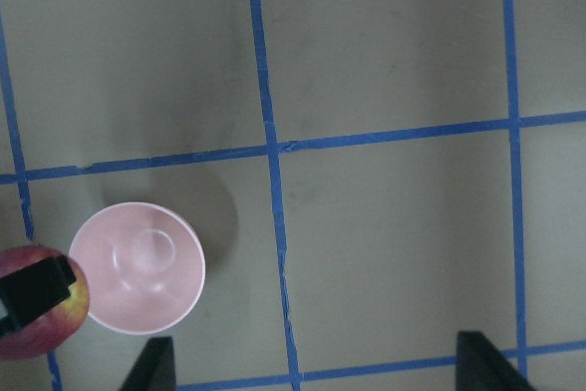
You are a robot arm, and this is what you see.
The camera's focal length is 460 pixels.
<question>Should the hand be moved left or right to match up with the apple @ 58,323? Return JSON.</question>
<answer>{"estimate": "left"}</answer>
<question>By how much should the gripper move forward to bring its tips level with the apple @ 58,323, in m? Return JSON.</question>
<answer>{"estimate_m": 0.157}</answer>
